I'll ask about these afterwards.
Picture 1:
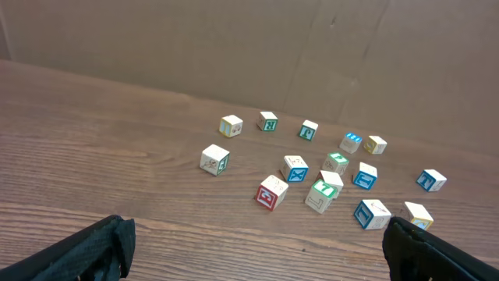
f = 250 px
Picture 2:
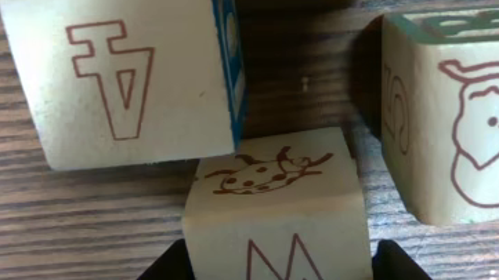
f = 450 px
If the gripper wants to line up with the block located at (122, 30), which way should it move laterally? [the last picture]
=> left
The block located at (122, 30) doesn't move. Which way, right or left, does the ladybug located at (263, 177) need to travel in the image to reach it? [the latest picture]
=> left
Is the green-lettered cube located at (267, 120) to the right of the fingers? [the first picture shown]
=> Yes.
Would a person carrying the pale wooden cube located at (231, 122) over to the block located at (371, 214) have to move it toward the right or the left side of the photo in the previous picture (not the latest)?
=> right
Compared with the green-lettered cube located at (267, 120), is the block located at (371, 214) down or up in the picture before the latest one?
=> down
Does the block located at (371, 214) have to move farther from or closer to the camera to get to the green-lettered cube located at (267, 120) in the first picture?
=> farther
